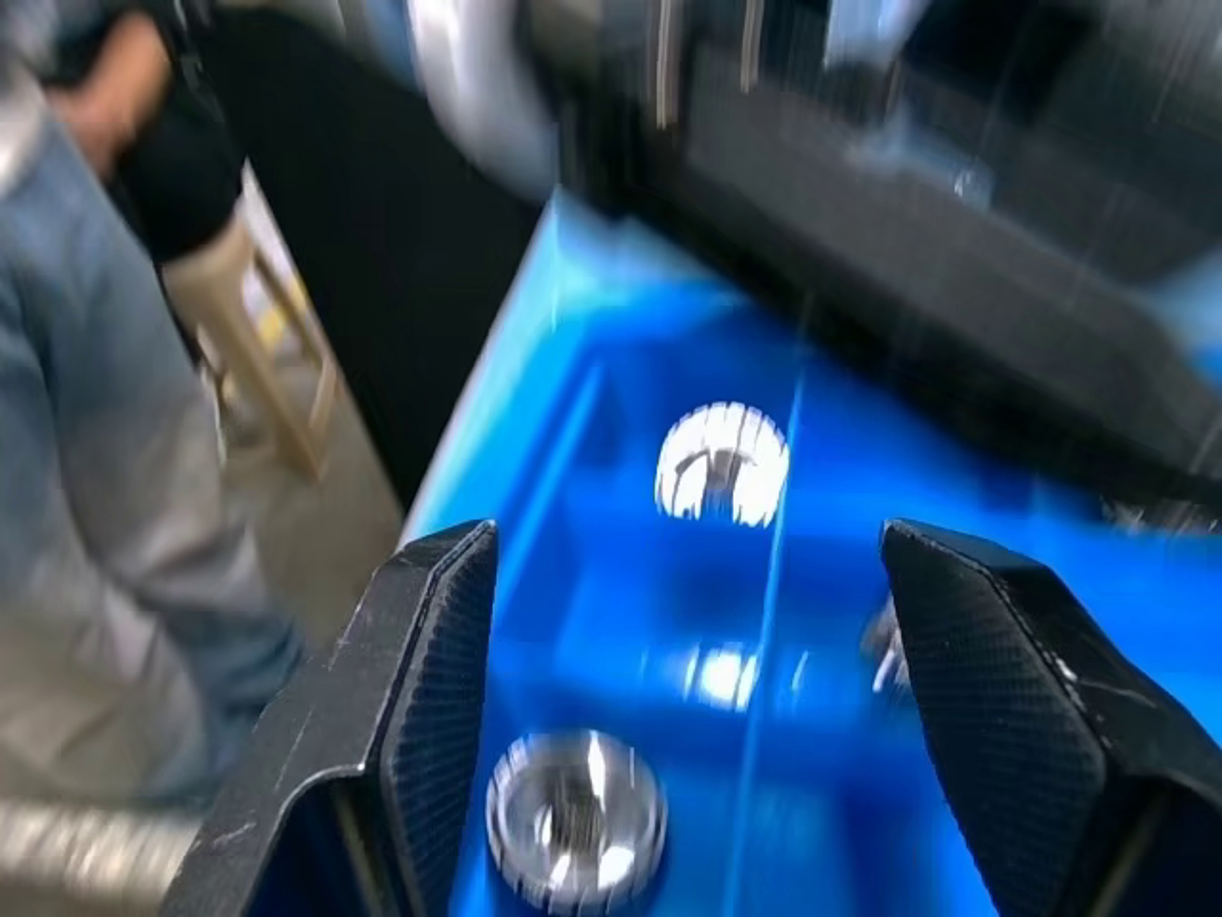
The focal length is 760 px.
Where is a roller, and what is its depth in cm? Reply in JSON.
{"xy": [575, 820], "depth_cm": 15.0}
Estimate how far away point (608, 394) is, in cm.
20.8
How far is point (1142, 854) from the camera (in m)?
0.060
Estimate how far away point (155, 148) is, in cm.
86.5
